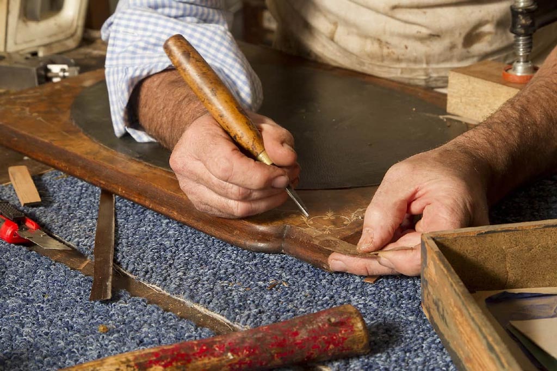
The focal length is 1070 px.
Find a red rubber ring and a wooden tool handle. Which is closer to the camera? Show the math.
Red rubber ring: at (516, 76), depth ≈ 128.2 cm
Wooden tool handle: at (254, 347), depth ≈ 88.1 cm
Compare the depths: 88.1 < 128.2
Closer to the camera: wooden tool handle
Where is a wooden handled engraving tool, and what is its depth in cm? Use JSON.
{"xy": [219, 101], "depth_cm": 105.5}
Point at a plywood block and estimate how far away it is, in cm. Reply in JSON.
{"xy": [478, 90], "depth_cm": 130.9}
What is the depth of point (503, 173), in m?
1.105
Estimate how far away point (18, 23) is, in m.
1.695
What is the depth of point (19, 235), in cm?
109.1
